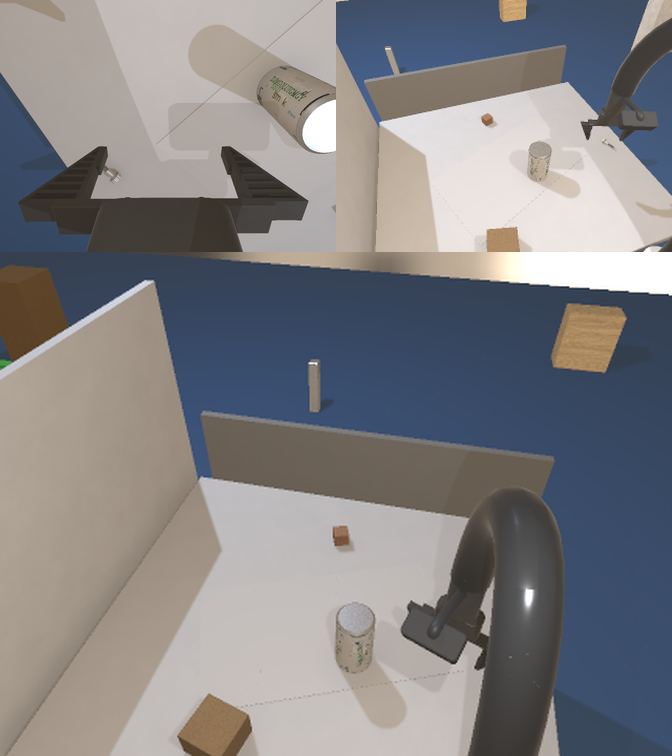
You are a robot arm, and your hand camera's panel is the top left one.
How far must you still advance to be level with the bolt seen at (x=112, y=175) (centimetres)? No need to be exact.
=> The bolt seen at (x=112, y=175): 17 centimetres.
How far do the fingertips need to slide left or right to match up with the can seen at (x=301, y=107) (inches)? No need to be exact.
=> 5 inches to the right, more or less.
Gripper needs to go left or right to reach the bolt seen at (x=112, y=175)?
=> The bolt seen at (x=112, y=175)? left.
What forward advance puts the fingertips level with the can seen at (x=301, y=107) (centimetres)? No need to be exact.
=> 7 centimetres.
